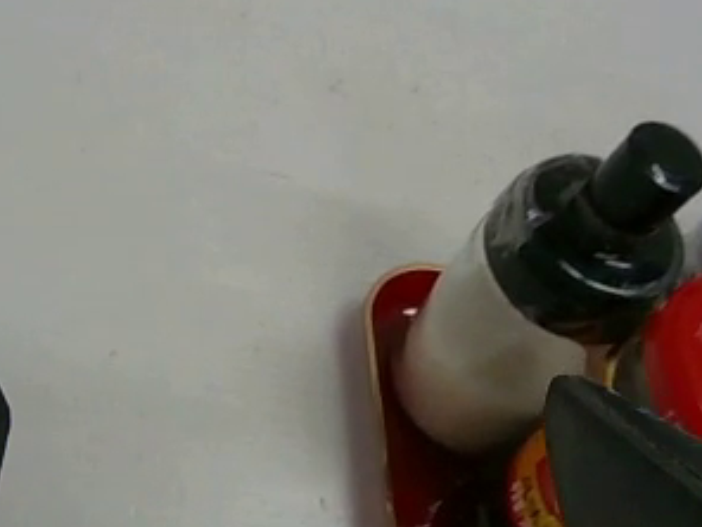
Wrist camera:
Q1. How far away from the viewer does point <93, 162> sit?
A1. Approx. 14.9 in.

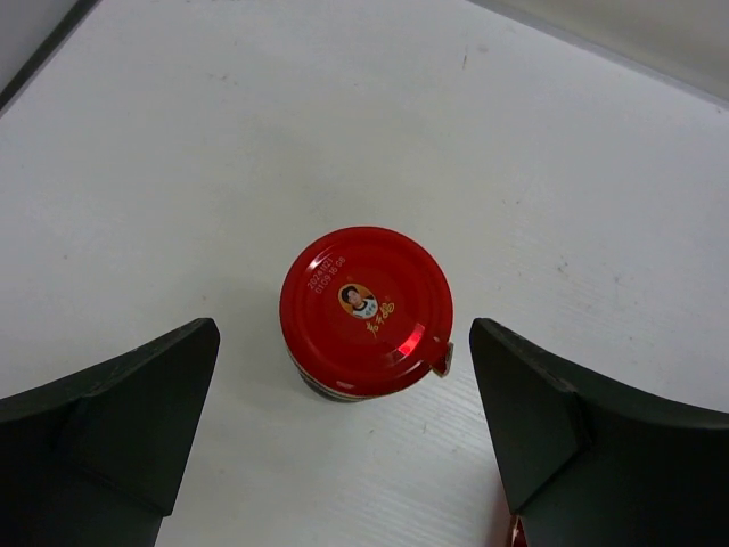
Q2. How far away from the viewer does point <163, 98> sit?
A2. Approx. 13.3 in.

